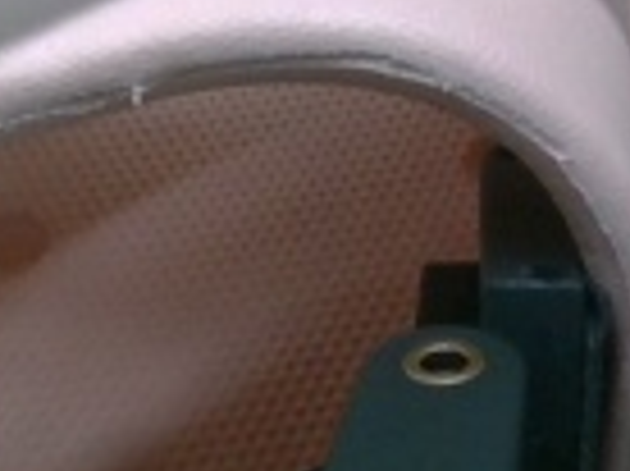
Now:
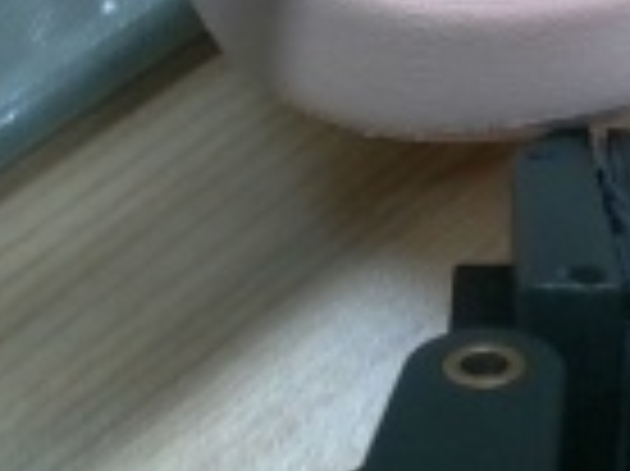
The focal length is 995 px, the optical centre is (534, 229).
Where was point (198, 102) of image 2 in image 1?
out of view
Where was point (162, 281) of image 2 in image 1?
out of view
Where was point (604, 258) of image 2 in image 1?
on the gripper
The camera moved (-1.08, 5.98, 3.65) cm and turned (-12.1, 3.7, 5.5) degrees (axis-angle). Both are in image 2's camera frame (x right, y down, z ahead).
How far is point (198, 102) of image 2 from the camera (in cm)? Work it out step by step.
Match in image 1: out of view, so can't triangulate
Depth: about 14.4 cm
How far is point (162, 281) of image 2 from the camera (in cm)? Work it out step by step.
Match in image 1: out of view, so can't triangulate
Depth: about 13.5 cm
